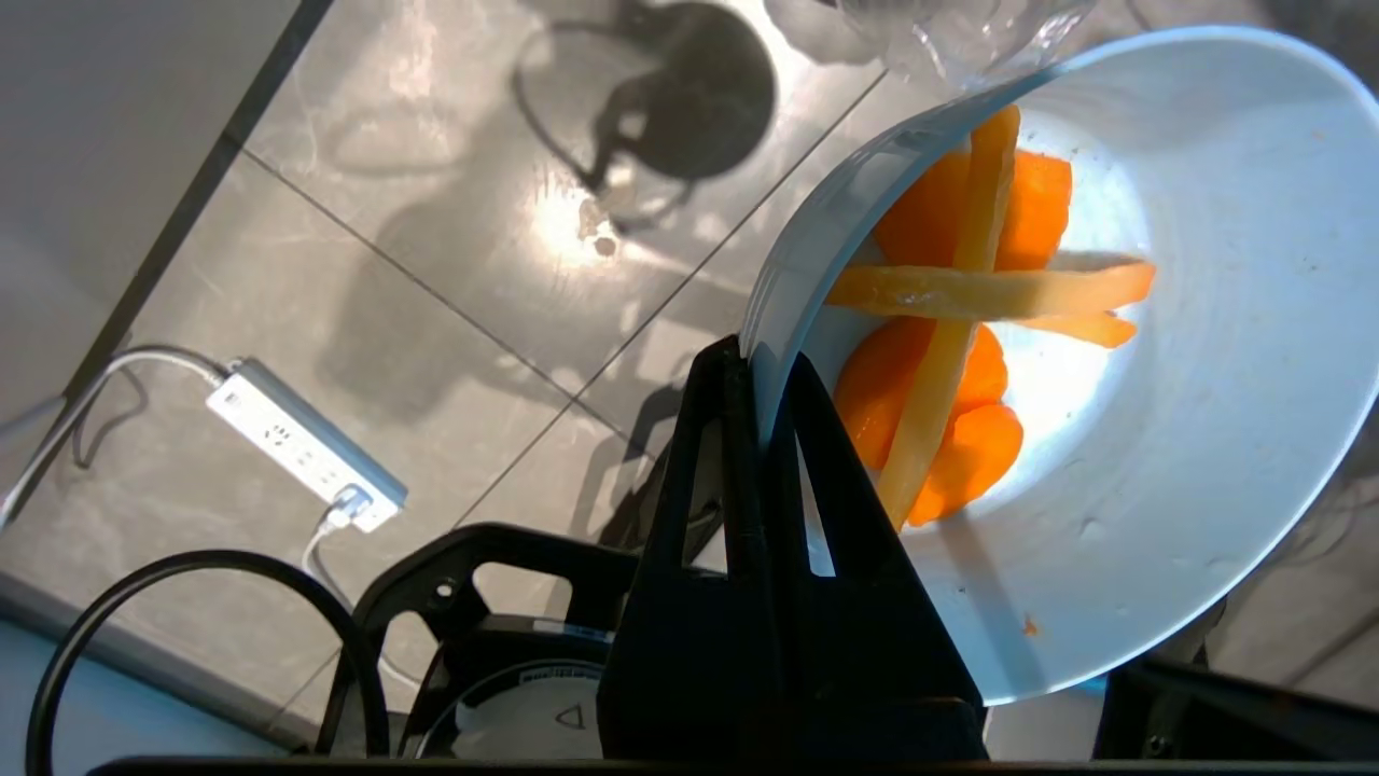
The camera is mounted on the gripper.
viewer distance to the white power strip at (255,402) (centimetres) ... 67.6
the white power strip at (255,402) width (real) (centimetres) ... 6.5
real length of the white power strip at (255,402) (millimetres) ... 207
